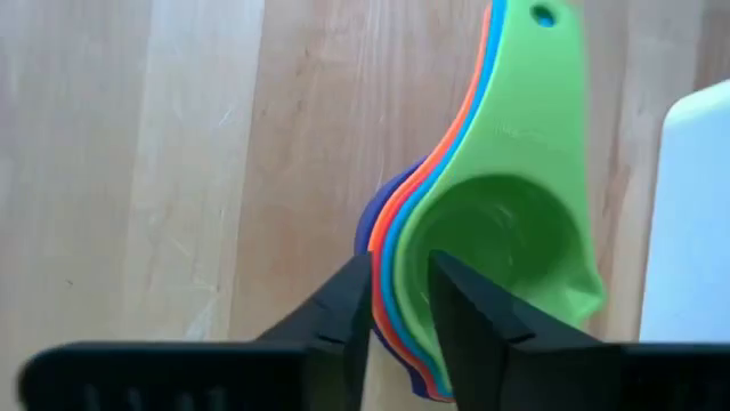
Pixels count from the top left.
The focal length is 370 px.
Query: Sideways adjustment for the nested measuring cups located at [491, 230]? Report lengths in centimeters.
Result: 3.6cm to the right.
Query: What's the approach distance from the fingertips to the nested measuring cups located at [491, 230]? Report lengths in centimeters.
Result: 3.0cm.
